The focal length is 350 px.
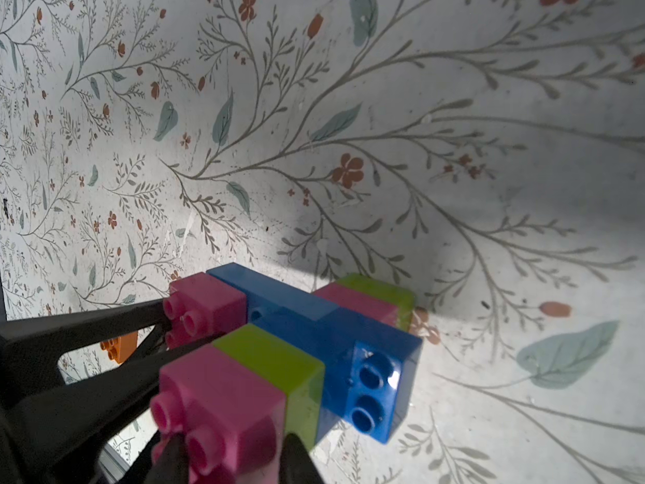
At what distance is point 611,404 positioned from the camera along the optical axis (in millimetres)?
148

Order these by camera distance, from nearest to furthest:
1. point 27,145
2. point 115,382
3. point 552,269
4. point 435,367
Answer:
point 115,382
point 552,269
point 435,367
point 27,145

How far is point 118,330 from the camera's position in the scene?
4.96 inches

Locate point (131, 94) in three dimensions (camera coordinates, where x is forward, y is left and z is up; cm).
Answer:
(25.9, 15.5, 11.3)

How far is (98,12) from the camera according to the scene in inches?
10.44

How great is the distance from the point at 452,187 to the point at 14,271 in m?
0.66

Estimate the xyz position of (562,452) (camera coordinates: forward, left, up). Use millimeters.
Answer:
(157, -88, -76)

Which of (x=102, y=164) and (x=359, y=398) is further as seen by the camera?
(x=102, y=164)

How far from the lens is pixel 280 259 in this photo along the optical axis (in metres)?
0.21

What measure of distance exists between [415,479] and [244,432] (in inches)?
5.65

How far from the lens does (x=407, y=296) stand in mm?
172

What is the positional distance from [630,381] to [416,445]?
8.4 centimetres

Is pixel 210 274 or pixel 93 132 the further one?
pixel 93 132

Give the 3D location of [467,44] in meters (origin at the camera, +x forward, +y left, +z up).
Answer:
(0.152, -0.052, 0.070)

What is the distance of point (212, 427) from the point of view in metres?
0.08

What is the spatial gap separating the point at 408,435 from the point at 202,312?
0.12 m

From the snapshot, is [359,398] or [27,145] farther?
[27,145]

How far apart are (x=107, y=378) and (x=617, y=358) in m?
0.17

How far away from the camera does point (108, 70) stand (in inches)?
10.63

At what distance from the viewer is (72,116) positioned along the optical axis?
31.3 cm

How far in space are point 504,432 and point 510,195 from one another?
0.09 meters

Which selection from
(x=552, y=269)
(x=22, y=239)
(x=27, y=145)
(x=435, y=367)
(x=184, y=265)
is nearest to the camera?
(x=552, y=269)

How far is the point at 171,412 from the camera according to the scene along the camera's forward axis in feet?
0.28
